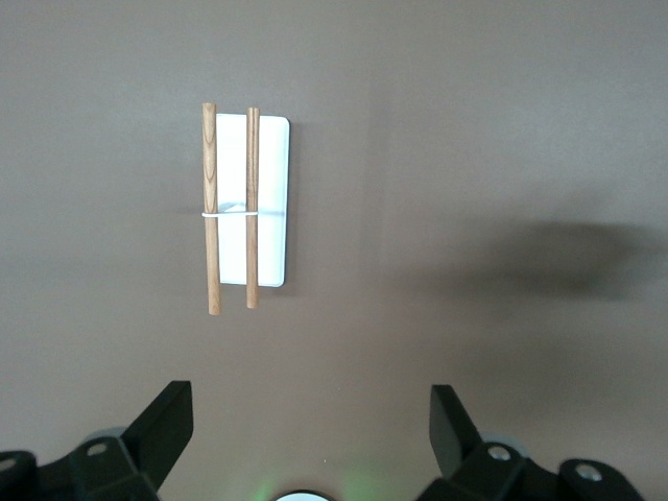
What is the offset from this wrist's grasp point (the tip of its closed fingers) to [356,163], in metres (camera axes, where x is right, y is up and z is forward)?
(0.037, 0.190, 0.399)

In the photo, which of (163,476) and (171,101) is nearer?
(163,476)

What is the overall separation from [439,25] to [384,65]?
0.279 ft

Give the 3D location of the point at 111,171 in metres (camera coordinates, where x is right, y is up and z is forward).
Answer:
(-0.327, 0.120, 0.580)

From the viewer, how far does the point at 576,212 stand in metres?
0.565

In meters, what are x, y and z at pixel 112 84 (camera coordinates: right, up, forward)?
(-0.311, 0.236, 0.553)

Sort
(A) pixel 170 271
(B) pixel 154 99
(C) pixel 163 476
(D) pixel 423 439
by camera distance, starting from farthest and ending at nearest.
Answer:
(D) pixel 423 439
(A) pixel 170 271
(B) pixel 154 99
(C) pixel 163 476

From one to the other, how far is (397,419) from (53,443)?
58.6 cm

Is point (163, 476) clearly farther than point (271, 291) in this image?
No

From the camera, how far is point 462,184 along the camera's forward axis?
0.564 m

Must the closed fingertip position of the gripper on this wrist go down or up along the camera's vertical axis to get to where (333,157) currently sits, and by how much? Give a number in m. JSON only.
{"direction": "up", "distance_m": 0.198}

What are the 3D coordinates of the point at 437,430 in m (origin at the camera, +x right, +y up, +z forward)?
(0.036, -0.062, 0.143)

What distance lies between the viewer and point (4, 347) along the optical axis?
0.649m

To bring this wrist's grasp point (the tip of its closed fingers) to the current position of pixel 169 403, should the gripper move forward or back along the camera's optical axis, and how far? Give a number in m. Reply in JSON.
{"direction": "back", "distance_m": 0.033}

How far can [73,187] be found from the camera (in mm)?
587

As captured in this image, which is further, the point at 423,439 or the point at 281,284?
the point at 423,439

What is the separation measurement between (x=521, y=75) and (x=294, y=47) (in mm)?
301

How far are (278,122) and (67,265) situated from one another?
0.393m

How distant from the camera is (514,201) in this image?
0.566 metres

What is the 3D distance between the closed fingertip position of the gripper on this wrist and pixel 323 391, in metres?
0.505

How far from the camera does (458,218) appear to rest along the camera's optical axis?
0.574m

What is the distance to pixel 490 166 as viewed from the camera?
0.557m

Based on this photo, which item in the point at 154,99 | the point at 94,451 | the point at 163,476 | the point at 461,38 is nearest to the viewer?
the point at 94,451

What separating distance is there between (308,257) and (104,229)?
12.10 inches

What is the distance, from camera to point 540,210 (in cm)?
56.7

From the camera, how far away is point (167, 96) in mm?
554
